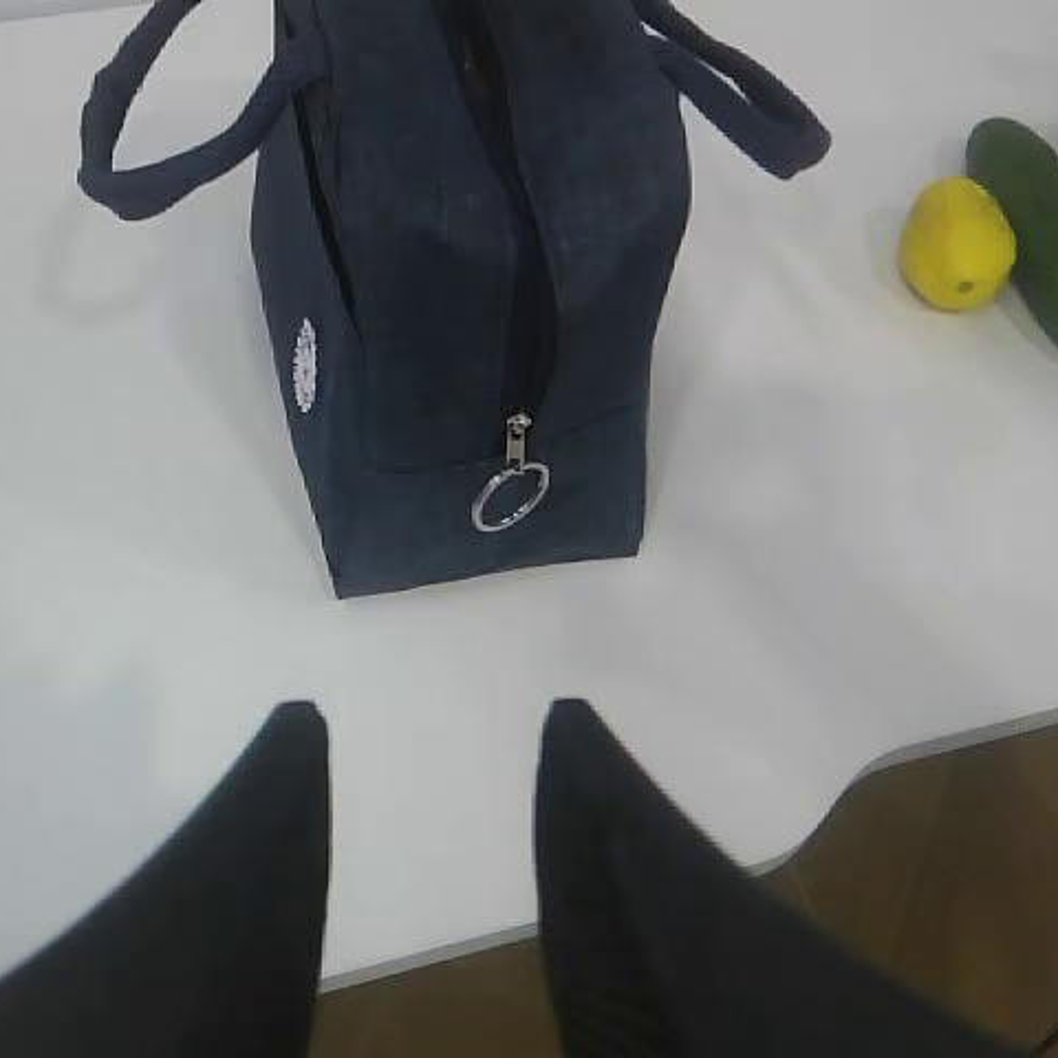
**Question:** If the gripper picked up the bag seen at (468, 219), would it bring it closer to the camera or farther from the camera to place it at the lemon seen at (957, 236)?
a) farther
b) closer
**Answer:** a) farther

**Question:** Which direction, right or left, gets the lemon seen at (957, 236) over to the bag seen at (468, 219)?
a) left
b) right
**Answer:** a) left

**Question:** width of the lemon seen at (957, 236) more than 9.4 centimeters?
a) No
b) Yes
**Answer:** a) No

